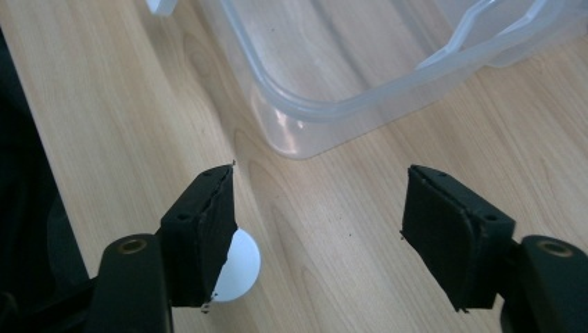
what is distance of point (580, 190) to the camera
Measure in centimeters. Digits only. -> 25.4
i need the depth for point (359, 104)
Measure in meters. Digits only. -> 0.148
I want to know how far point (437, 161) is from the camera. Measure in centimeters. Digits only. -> 24.8
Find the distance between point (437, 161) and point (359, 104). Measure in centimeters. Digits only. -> 13.4
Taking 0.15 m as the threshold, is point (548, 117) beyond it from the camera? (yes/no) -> Yes
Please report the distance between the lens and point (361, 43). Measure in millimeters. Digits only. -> 269
